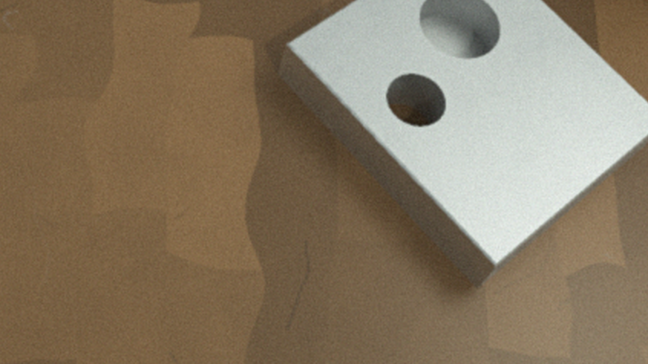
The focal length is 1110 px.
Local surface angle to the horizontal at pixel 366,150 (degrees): 90
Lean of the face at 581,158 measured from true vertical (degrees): 90
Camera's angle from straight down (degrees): 29
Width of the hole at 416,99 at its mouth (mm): 15
